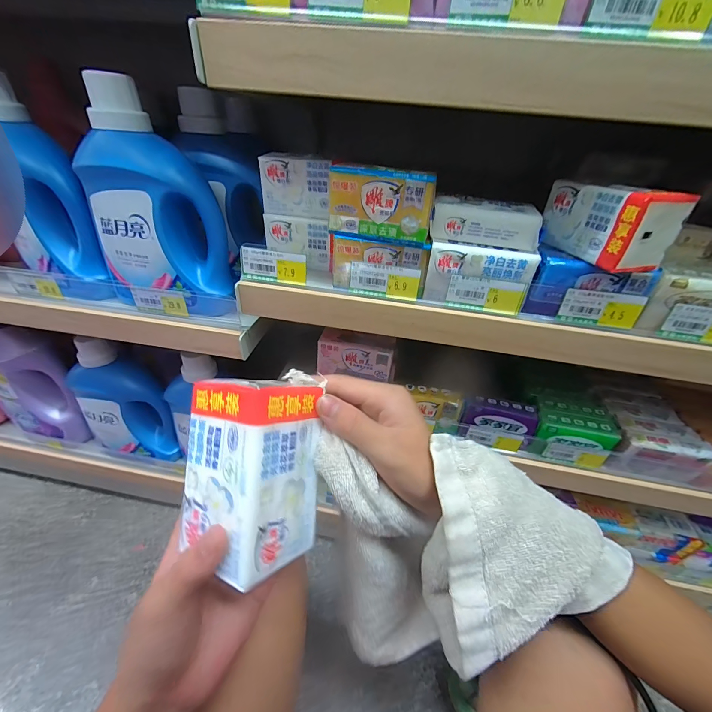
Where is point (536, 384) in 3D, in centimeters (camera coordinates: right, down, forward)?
(30.8, 4.9, 54.2)

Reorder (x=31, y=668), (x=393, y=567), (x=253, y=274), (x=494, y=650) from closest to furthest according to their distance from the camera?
(x=494, y=650)
(x=393, y=567)
(x=253, y=274)
(x=31, y=668)

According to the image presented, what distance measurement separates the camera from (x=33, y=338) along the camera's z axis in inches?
23.85

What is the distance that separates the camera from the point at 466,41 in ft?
0.80

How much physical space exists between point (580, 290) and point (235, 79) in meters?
0.39

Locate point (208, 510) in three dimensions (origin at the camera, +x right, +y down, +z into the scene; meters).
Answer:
(-0.088, 0.092, 0.189)

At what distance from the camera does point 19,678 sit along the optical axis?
56.0 cm

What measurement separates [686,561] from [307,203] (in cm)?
89.8

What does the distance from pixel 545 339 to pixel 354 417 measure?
0.28 m

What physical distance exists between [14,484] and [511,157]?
4.627 feet

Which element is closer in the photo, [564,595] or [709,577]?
[564,595]

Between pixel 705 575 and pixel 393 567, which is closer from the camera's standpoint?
pixel 393 567

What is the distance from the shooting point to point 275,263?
37.7 cm

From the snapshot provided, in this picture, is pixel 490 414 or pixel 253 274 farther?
pixel 490 414

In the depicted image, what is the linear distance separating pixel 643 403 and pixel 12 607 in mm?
1245

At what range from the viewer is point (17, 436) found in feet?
2.56

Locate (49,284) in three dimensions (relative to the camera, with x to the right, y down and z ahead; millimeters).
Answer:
(-450, -105, 465)

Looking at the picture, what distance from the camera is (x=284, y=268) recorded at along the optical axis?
0.38 metres

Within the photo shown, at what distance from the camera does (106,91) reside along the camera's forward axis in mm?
346

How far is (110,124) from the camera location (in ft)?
1.20

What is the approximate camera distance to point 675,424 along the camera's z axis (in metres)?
0.48

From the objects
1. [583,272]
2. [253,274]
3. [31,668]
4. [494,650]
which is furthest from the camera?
[31,668]

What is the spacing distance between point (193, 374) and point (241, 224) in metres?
0.28
